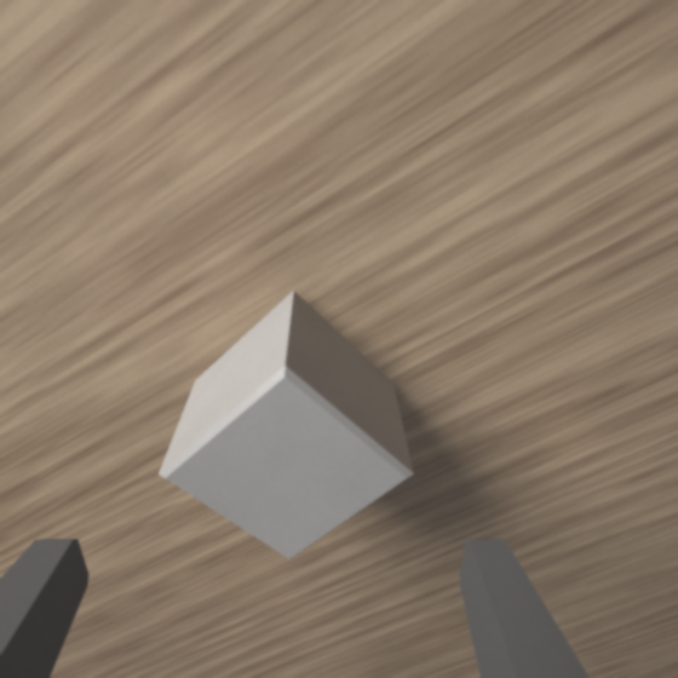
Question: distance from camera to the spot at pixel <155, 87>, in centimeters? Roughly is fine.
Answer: The camera is 11 cm from the spot at pixel <155, 87>.

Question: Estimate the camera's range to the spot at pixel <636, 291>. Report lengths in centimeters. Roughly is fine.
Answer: Roughly 14 cm from the viewpoint.

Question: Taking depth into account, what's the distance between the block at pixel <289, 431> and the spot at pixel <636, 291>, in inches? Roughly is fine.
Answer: 4 in

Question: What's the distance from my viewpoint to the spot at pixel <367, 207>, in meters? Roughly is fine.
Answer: Looks like 0.12 m.

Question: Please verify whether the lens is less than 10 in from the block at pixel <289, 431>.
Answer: Yes.

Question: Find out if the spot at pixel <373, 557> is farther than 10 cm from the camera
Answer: Yes.

